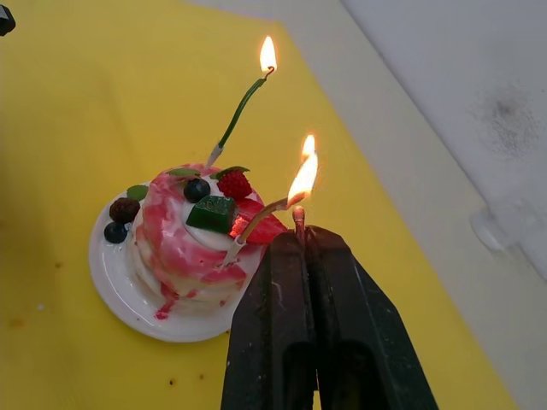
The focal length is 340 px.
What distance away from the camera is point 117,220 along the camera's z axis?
0.721 ft

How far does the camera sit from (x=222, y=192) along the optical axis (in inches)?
7.58

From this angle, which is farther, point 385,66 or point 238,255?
point 385,66

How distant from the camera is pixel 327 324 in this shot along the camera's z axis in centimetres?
6.3

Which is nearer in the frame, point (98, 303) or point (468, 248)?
point (98, 303)

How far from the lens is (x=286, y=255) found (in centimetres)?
7.8

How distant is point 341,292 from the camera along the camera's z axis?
0.067m

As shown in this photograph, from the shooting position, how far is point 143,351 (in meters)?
0.223

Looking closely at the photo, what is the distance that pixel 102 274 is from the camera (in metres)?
0.204

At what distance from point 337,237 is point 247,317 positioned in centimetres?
3.2

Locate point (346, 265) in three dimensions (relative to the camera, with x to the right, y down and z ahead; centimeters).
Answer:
(1.6, 1.4, 7.4)

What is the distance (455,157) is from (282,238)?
688 millimetres

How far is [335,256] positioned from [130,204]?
184 millimetres

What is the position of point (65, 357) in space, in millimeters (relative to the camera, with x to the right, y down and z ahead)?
(-128, 94, 201)

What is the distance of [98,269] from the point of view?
0.671 ft

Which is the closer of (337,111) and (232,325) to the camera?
(232,325)

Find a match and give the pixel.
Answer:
[297,220]

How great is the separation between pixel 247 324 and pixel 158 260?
0.134m
